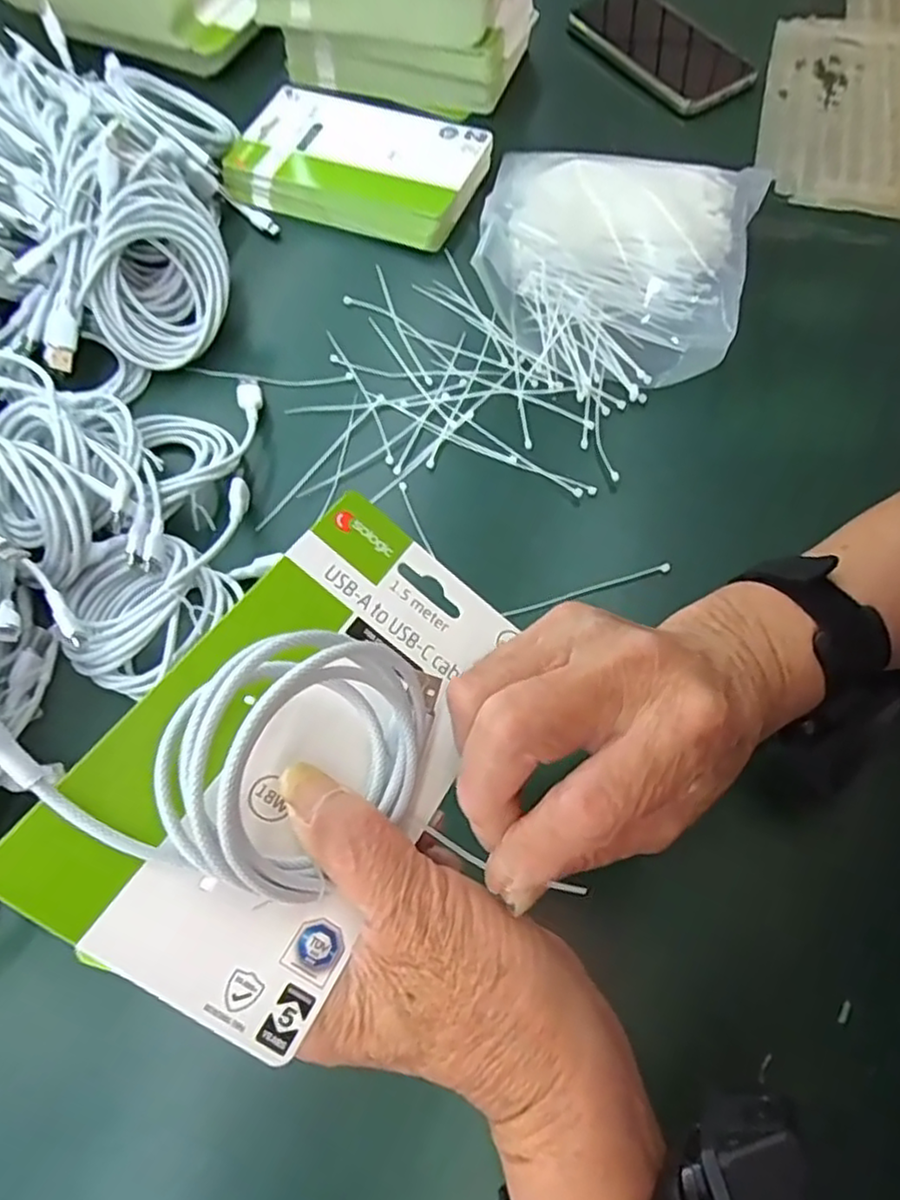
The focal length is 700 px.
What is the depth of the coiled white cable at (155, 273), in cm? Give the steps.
Endpoints: (157, 175), (157, 372)
True size ≈ 12.6 cm
Size in the image = 372 − 175 = 197 px
Distance = focal length × true size / size in the image = 700 × 12.6 / 197 = 44.8 cm
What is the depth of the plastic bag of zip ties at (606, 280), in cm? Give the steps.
Endpoints: (471, 265), (746, 265)
True size ≈ 18.3 cm
Size in the image = 746 − 471 = 275 px
Distance = focal length × true size / size in the image = 700 × 18.3 / 275 = 46.6 cm
